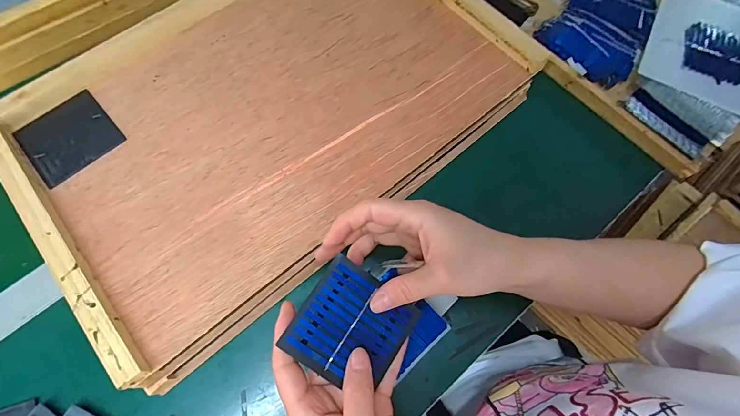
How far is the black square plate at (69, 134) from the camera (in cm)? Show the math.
Opposite edges: (31, 164), (107, 114)
True size ≈ 8.9 cm
Apparent size = √((107 − 31)² + (164 − 114)²) = 91 px
Focal length ≈ 370 px
Distance from the camera = focal length × true size ÷ apparent size = 370 × 8.9 ÷ 91 = 36.2 cm
